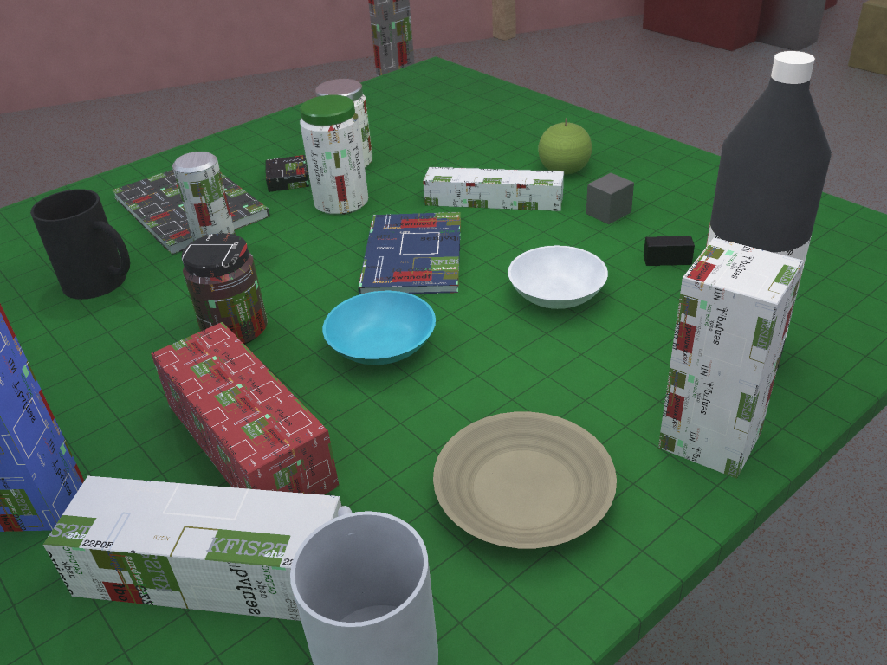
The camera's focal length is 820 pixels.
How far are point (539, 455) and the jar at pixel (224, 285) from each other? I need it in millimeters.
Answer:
370 millimeters
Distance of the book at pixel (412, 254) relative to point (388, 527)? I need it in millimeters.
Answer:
505 millimeters
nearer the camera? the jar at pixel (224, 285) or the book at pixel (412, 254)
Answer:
The jar
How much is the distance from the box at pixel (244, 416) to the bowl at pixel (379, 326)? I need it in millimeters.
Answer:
241 millimeters
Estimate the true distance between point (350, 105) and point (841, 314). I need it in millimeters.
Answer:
641 millimeters
